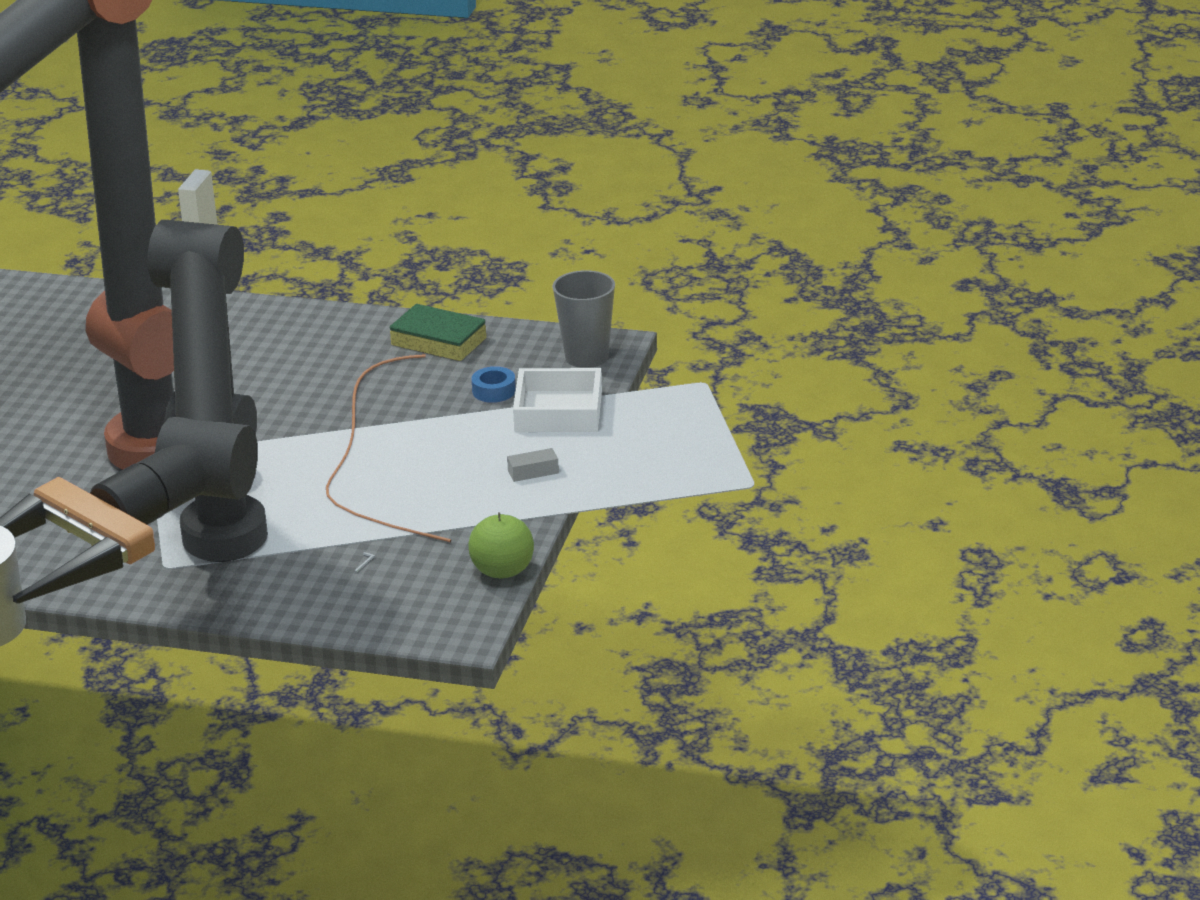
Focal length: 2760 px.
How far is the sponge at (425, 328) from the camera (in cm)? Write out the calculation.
True size ≈ 10.9 cm
Edges: (394, 322), (481, 341)
Size in pixels = √((481 - 394)² + (341 - 322)²) = 89 px
Depth = focal length × true size / size in pixels = 2760 × 10.9 / 89 = 338.0 cm
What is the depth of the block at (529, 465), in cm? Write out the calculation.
True size ≈ 5.7 cm
Edges: (508, 469), (558, 460)
Size in pixels = √((558 - 508)² + (469 - 460)²) = 51 px
Depth = focal length × true size / size in pixels = 2760 × 5.7 / 51 = 308.5 cm
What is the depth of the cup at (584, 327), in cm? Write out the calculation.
True size ≈ 11.4 cm
Edges: (584, 271), (584, 367)
Size in pixels = 367 - 271 = 96 px
Depth = focal length × true size / size in pixels = 2760 × 11.4 / 96 = 327.8 cm
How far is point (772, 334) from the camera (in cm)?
463.0
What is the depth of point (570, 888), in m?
3.449
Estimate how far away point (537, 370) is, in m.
3.199
